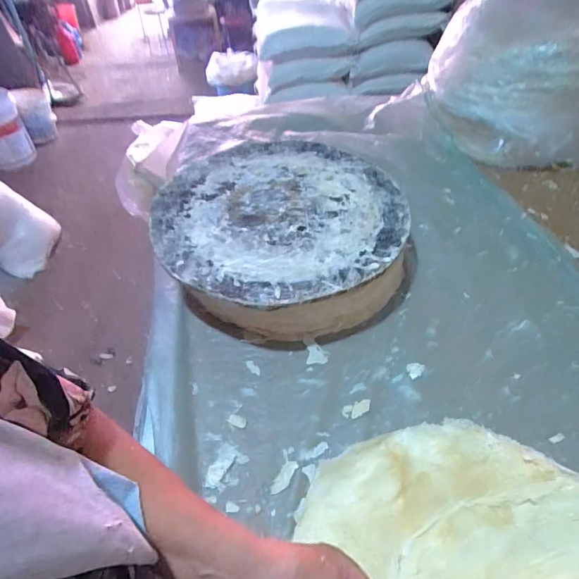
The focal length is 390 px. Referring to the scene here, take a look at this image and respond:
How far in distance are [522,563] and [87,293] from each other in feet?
6.026

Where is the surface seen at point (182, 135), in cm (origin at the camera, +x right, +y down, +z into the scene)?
(-28.6, -41.2, 105.0)

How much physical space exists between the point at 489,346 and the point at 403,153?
514mm

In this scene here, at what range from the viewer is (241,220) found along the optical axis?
24.18 inches

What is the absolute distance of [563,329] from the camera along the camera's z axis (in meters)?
0.586

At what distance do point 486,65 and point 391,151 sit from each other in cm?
25.2

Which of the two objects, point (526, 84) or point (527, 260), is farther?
point (526, 84)

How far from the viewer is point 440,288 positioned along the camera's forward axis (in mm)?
649

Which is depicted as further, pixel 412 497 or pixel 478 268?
pixel 478 268

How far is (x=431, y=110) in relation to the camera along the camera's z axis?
0.934 meters

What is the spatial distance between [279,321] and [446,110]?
2.276 ft

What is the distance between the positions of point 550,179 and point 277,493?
85.5 cm

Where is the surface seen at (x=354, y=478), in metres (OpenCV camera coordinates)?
(0.073, 0.212, 0.439)

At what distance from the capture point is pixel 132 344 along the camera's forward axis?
1.565 metres

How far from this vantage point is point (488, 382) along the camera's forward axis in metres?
0.531

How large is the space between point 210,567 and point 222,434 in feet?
0.632

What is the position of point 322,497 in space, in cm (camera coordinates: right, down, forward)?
(3.6, 22.7, 42.8)

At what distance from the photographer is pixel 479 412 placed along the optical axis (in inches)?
19.83

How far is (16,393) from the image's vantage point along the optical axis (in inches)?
9.49

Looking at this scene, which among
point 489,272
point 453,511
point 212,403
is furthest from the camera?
point 489,272

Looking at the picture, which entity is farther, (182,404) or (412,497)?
(182,404)

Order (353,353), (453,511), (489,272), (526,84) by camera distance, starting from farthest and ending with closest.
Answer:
(526,84), (489,272), (353,353), (453,511)

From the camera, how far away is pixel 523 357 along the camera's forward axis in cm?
55.6
